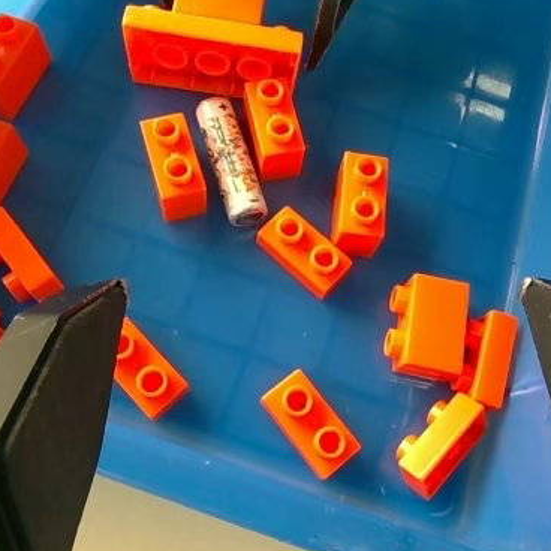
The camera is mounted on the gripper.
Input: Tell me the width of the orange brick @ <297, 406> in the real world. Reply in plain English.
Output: Side to side, the width of the orange brick @ <297, 406> is about 1.5 centimeters.
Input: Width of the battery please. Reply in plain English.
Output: The width across the battery works out to 1.2 centimeters.
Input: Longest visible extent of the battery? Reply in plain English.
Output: The estimated length of the battery is 4.6 centimeters.
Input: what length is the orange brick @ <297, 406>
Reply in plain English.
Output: Based on the photo, the length of the orange brick @ <297, 406> is estimated at 2.8 centimeters.
